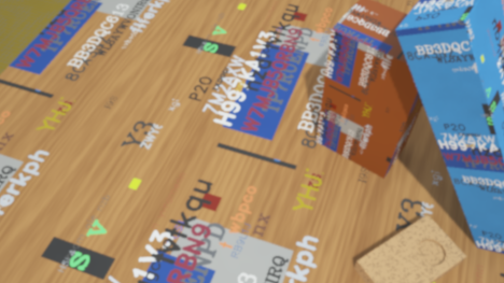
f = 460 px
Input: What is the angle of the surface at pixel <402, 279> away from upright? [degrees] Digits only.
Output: 90
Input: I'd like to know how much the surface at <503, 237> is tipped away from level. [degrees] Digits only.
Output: 90
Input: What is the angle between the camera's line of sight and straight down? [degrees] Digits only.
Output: 36
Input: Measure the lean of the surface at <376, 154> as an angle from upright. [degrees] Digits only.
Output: 0
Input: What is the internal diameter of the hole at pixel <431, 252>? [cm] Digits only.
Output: 2.2
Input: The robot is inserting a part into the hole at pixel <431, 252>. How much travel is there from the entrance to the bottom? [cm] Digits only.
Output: 0.4
